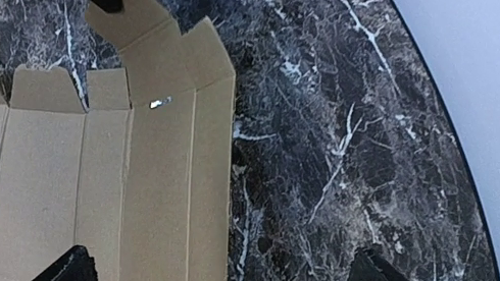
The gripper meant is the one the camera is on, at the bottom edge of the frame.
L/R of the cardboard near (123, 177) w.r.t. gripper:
Left
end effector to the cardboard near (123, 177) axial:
0.192 m
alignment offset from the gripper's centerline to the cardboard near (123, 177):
0.096 m left, 0.125 m down
